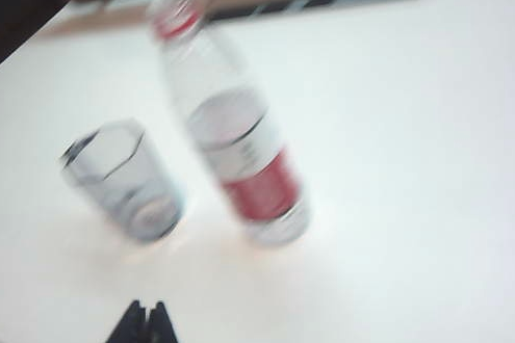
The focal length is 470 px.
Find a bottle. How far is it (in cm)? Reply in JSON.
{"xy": [232, 128], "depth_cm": 32.0}
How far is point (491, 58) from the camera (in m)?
0.463
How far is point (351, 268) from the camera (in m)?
0.356
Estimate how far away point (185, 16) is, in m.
0.293
